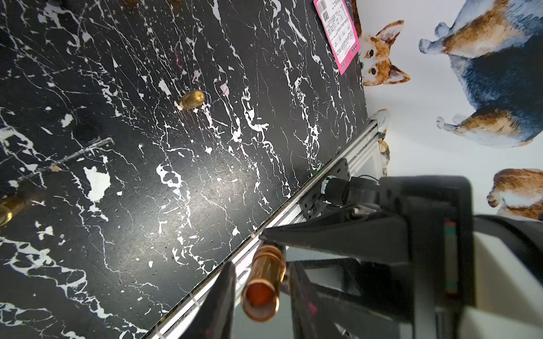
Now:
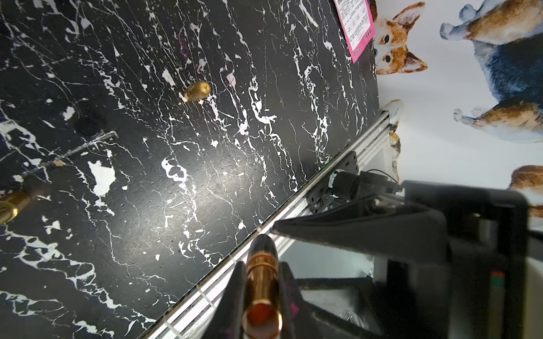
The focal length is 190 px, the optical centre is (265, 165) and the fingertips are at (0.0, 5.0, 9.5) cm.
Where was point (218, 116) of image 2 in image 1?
[212, 124]
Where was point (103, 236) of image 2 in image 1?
[96, 242]
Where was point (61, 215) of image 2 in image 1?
[54, 221]
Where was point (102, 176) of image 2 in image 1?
[97, 182]
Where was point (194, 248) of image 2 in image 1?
[188, 255]
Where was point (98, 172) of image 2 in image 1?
[93, 177]
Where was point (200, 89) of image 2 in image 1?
[194, 97]
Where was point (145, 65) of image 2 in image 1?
[142, 75]
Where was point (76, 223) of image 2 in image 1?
[69, 229]
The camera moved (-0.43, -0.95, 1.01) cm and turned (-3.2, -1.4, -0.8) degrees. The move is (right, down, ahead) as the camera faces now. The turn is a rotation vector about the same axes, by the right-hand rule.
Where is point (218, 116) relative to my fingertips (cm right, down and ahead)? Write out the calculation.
In image 1: (212, 124)
Lens distortion: small
Corrected for the turn = (212, 124) rotated by (3.2, 1.4, 0.8) degrees = (217, 112)
Disparity in y = 112 − 116 = -4 px, too small to triangulate
Depth by eye ≈ 29.9 cm
Right of the camera ≈ -7.5 cm
Down from the camera ≈ -7.3 cm
Offset = (right, down, depth) − fingertips = (-7.5, -7.3, 29.9) − (0.0, 5.0, 9.5) = (-7.5, -12.3, 20.4) cm
If I closed now, would that point be between the fingertips? no
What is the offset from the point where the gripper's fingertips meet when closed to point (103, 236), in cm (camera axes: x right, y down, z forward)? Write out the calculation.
In image 1: (96, 242)
Lens distortion: small, but non-square pixels can throw off triangulation
Depth by eye ≈ 24.3 cm
Right of the camera ≈ -20.7 cm
Down from the camera ≈ 8.5 cm
Offset = (right, down, depth) − fingertips = (-20.7, 8.5, 24.3) − (0.0, 5.0, 9.5) = (-20.7, 3.5, 14.8) cm
If I closed now, would that point be between the fingertips? no
